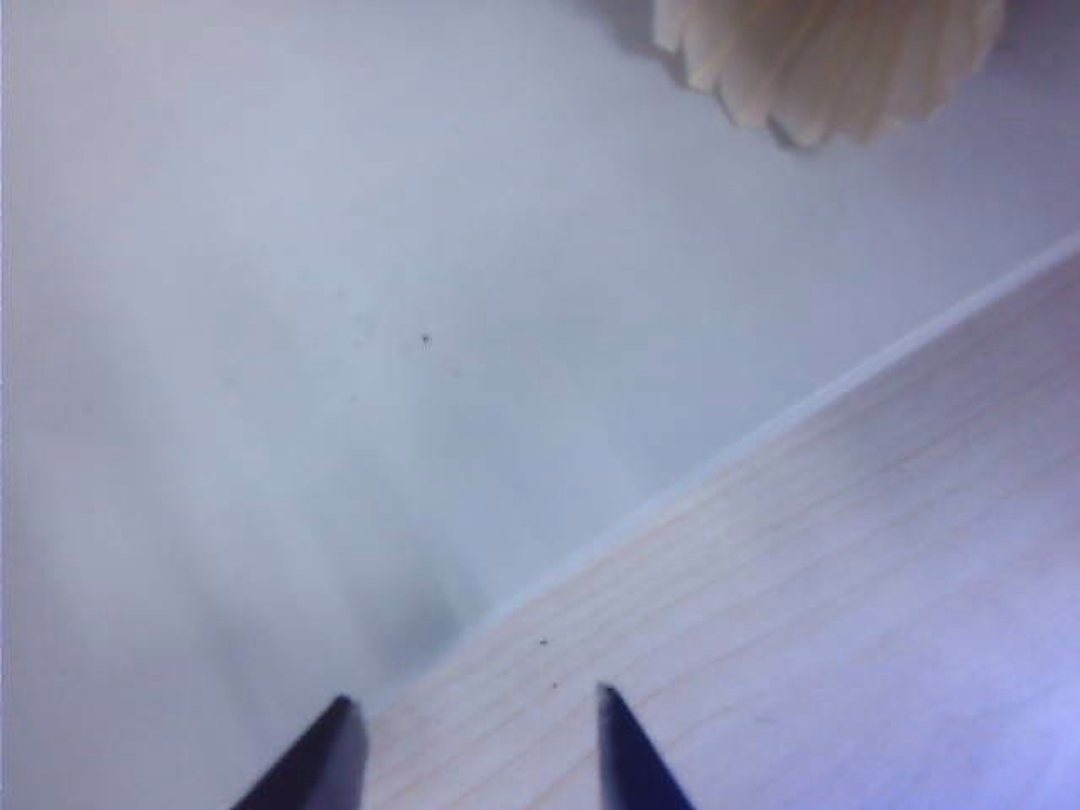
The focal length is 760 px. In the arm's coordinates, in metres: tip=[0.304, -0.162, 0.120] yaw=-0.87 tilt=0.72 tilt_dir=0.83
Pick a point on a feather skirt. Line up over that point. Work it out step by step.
Feather skirt: at (827, 58)
Going straight down, the gripper lands at: (560, 638)
Offset right in the image: about 0.058 m
Offset up in the image: about 0.120 m
Image right, in the arm's axes = (cos(yaw), sin(yaw)) = (cos(-0.87), sin(-0.87)) = (0.645, -0.764)
Image up, in the arm's axes = (-sin(yaw), cos(yaw)) = (0.764, 0.645)
Move = offset right * image right + offset up * image up = 0.058 * (0.645, -0.764) + 0.120 * (0.764, 0.645) = (0.129, 0.033) m
New position = tip + move = (0.304, -0.162) + (0.129, 0.033) = (0.433, -0.129) m
Distance to move = sqrt(0.129^2 + 0.033^2) = 0.133 m
Lined up already (within 0.02 m)? 0.133 >= 0.02, so no
